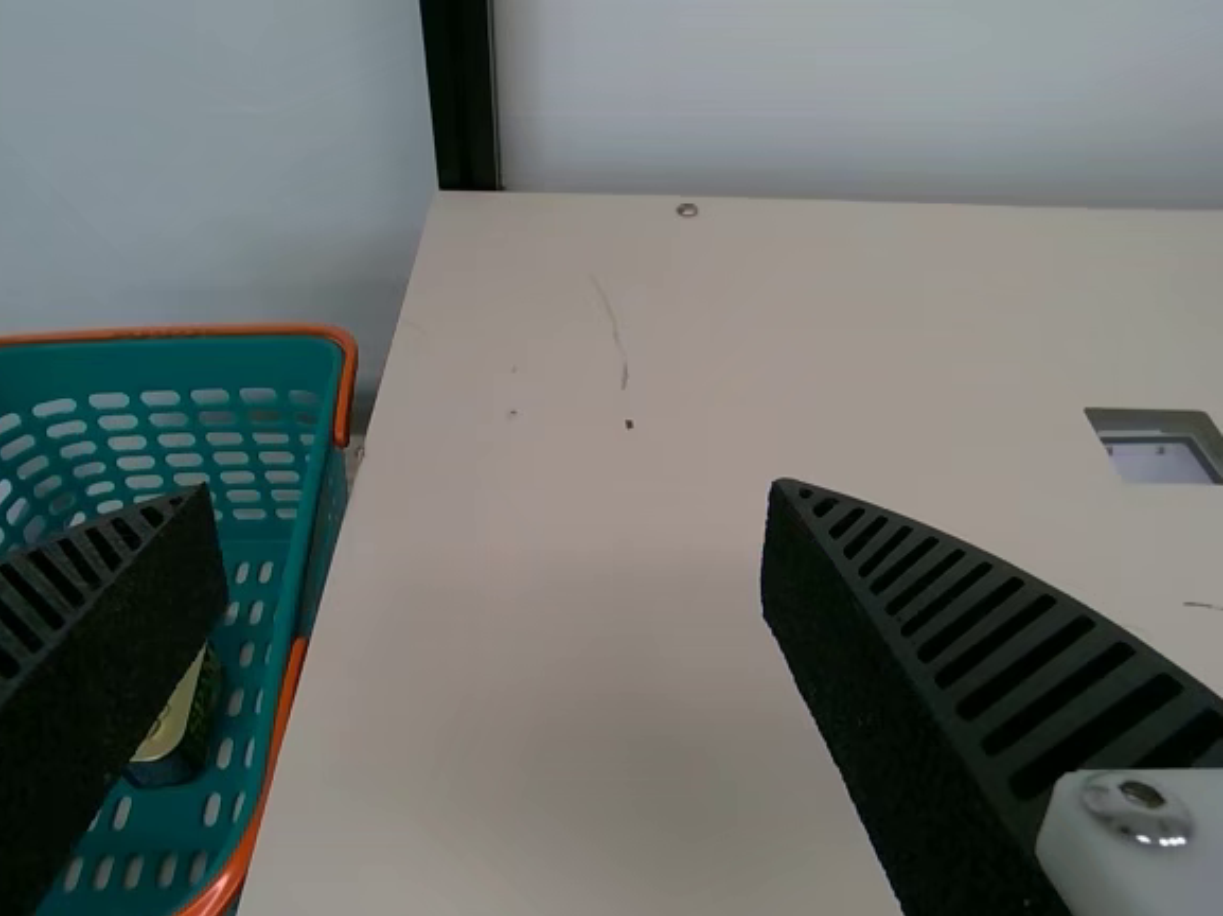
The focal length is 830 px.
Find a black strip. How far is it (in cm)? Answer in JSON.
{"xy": [475, 128], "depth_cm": 52.9}
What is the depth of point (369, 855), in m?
0.28
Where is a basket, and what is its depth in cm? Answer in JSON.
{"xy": [5, 439], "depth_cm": 53.7}
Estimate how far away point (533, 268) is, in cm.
49.8
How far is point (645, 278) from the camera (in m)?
0.49
